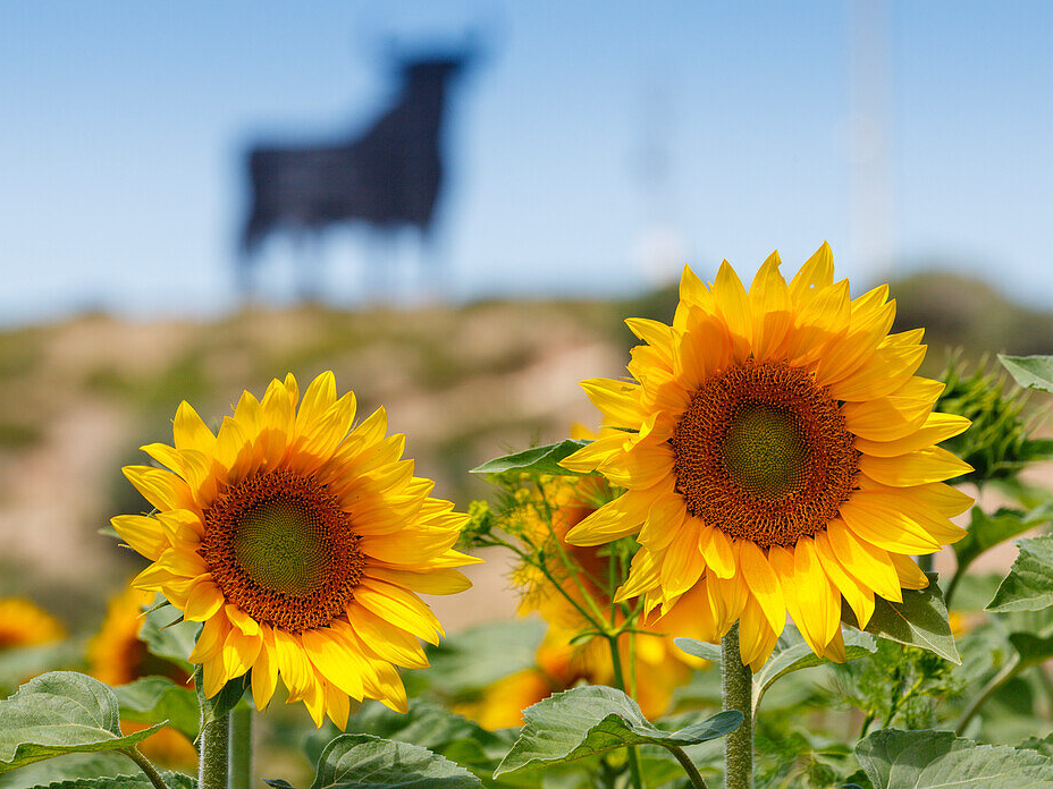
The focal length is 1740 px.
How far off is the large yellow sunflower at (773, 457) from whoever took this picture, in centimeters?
80.4 cm
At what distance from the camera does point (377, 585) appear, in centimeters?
82.7 cm
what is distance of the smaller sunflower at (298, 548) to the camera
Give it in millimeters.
826 mm
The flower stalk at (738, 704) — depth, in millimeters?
792 mm
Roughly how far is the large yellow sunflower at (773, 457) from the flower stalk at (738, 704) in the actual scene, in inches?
4.5 in
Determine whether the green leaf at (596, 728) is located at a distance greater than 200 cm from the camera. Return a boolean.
False
